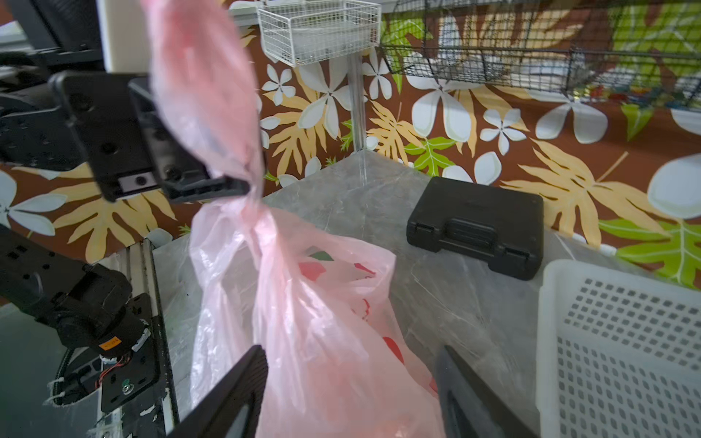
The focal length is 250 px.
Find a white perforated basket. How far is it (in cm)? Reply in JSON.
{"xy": [310, 31], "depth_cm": 53.7}
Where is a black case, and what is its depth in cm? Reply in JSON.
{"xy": [480, 221], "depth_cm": 47.1}
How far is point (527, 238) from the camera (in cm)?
42.8
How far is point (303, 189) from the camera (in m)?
0.754
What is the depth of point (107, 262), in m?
0.598
